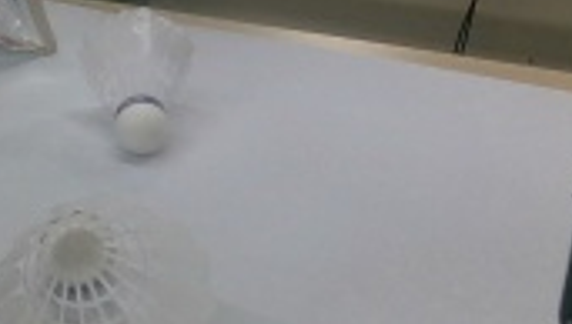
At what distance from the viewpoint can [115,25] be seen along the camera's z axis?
1.231 feet

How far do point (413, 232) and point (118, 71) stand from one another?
16.4 centimetres

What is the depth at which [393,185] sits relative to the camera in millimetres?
337

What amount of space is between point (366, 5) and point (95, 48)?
1.092 meters

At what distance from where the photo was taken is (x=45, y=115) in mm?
393

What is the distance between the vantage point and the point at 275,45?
528 millimetres

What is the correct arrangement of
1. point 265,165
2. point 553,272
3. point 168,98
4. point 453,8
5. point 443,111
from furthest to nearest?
1. point 453,8
2. point 443,111
3. point 168,98
4. point 265,165
5. point 553,272

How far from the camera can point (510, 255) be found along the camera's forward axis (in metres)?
0.289

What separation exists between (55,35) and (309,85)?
0.217 meters

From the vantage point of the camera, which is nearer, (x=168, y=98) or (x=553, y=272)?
(x=553, y=272)

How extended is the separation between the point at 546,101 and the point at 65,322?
1.074 feet

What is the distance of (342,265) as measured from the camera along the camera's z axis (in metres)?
0.275

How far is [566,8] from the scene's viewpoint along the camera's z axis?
1246 mm

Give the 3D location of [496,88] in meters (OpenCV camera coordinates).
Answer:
(0.120, -0.044, 0.457)

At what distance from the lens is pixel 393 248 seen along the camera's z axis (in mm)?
289

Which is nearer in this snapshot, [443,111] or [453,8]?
[443,111]

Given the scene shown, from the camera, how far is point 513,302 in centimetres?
26.3

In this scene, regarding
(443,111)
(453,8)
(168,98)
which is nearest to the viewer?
(168,98)

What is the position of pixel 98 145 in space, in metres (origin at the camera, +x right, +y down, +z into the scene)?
(-0.096, -0.009, 0.362)

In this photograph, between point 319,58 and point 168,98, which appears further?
point 319,58

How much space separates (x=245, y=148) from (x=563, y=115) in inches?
6.99

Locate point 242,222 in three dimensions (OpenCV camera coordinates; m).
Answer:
(-0.019, 0.024, 0.299)

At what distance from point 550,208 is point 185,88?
215 millimetres
